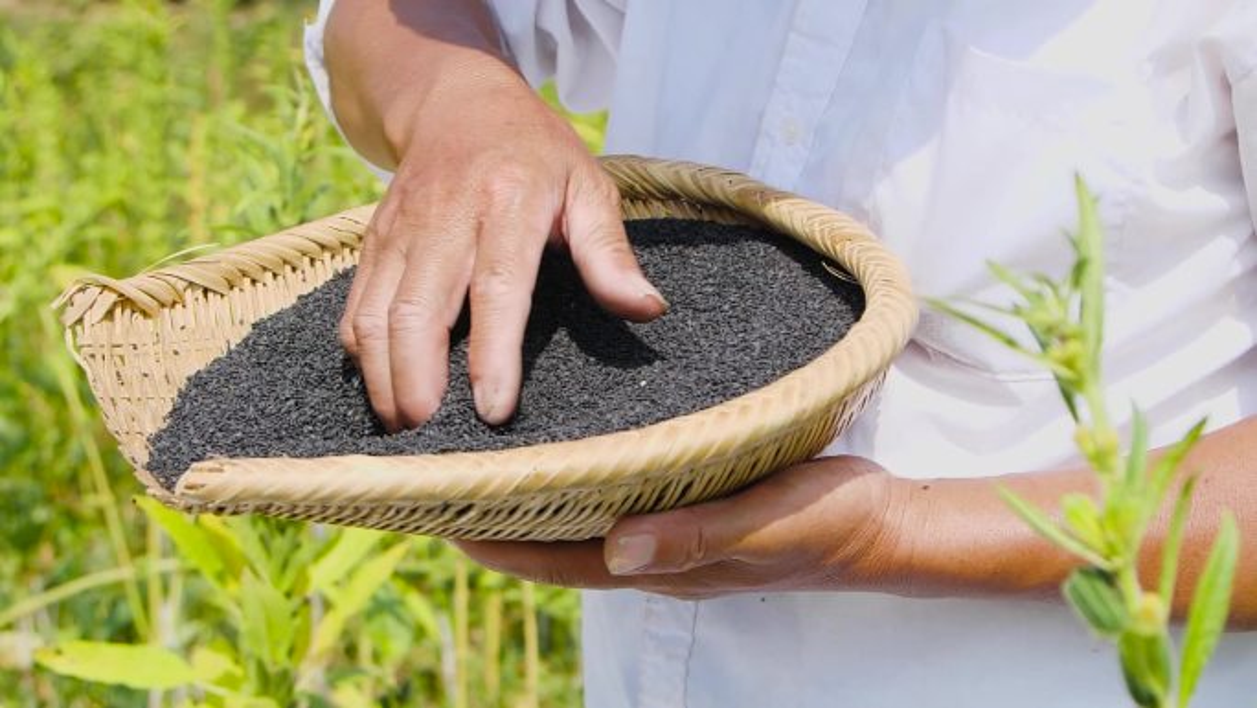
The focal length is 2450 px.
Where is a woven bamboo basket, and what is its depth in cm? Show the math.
Location: (513, 480)
Edge pixels: (94, 392), (888, 363)
Apparent size = sqrt((888 - 94)^2 + (392 - 363)^2) = 795 px
Real size: about 33.0 cm
Depth = focal length * real size / apparent size = 2450 * 33.0 / 795 = 101.7 cm
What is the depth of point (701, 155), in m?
1.255
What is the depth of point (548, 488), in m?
0.961
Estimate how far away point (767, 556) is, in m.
1.036
